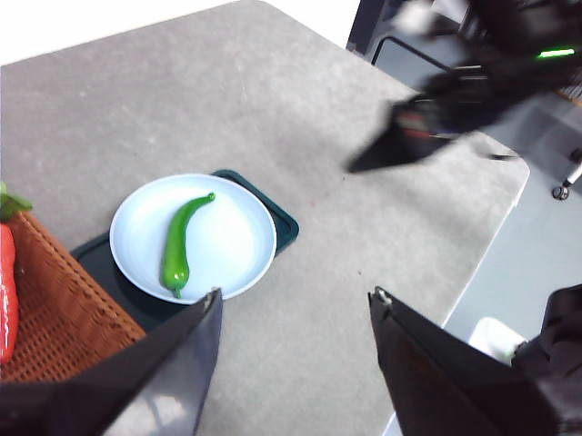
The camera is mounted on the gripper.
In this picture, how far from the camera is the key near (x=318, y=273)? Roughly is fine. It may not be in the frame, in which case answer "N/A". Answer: N/A
Camera distance of the pepper near (x=180, y=245)? Roughly is fine. It may not be in the frame, in which case answer "N/A". Answer: 20 in, roughly.
I'd like the distance from the camera to point (x=205, y=288). Roughly is fine. Answer: 20 in from the camera.
What's the distance to point (x=201, y=124) from the camera position? Roughly is fine. Answer: Roughly 28 in from the viewpoint.
Give a pixel on the plate, and its distance along the optical axis in inches. It may not be in the frame, in which case answer "N/A". Answer: (x=235, y=245), 22 in
